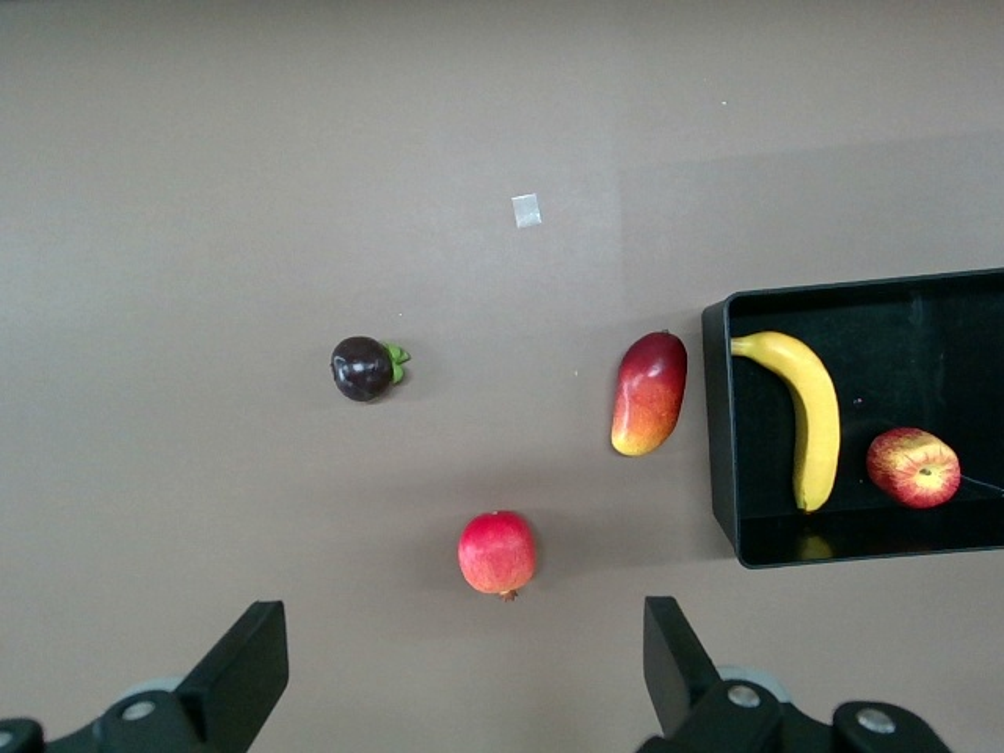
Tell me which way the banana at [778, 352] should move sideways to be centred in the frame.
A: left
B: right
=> A
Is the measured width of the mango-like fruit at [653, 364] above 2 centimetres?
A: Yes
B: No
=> A
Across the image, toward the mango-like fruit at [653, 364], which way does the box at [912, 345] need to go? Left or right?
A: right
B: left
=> B
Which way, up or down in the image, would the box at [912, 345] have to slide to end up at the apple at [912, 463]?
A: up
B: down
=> B
